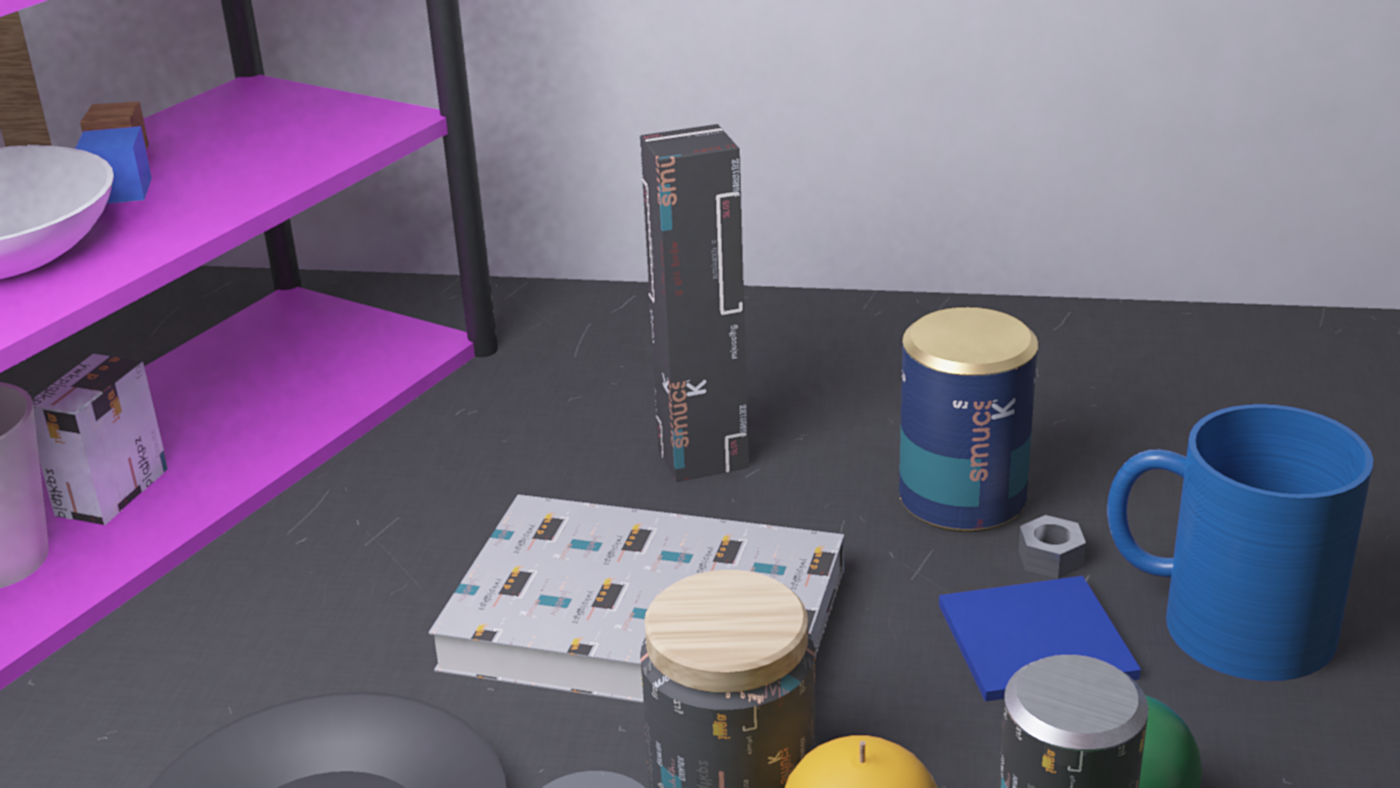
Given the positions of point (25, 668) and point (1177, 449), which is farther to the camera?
point (1177, 449)

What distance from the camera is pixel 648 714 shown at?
742 mm

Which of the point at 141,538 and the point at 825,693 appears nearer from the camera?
the point at 825,693

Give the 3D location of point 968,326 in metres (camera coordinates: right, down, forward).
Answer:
(0.150, -0.038, 0.934)

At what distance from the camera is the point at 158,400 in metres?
1.098

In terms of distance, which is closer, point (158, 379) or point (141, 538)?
point (141, 538)

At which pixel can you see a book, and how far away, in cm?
(600,586), 87.9 cm

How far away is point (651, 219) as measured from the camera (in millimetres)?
945

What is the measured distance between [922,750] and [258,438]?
48.2 cm

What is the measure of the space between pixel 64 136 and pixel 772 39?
1.866 feet

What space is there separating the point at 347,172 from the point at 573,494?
23.6 cm

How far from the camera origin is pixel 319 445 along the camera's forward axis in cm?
104.1

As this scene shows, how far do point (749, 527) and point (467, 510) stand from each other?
0.180 meters

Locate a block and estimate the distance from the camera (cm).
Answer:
(121,161), 95.6 cm

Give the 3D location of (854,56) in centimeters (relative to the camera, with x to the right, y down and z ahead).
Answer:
(10.9, -23.9, 117.9)

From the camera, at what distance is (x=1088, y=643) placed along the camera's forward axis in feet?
2.796

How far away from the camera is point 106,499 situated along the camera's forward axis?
3.181 ft

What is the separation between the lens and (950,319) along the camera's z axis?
0.942m

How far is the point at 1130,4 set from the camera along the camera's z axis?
1131 mm
